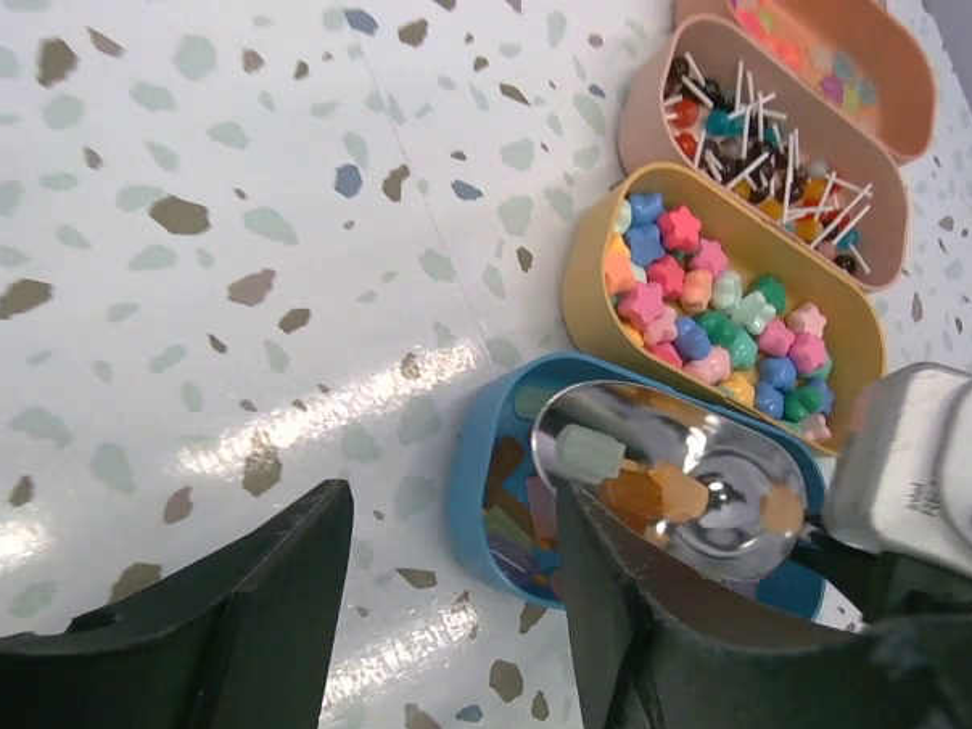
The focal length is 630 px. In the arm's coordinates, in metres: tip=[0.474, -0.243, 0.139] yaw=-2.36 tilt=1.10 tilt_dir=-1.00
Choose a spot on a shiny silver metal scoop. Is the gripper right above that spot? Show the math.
Shiny silver metal scoop: pixel (704, 486)
Spot straight below the gripper: (350, 509)
Offset right in the picture ≈ 0.136 m
Offset up in the picture ≈ 0.009 m
Picture right, in the arm's axes = (cos(yaw), sin(yaw)) = (cos(-2.36), sin(-2.36)) = (-0.710, -0.704)
Picture up, in the arm's axes = (-sin(yaw), cos(yaw)) = (0.704, -0.710)
Move = offset right * picture right + offset up * picture up = 0.136 * (-0.710, -0.704) + 0.009 * (0.704, -0.710) = (-0.090, -0.102) m
Goal = tip + move = (0.474, -0.243) + (-0.090, -0.102) = (0.384, -0.345) m
Distance to move = sqrt((-0.090)^2 + (-0.102)^2) = 0.136 m
Lined up (within 0.02 m)? 0.136 >= 0.02, so no
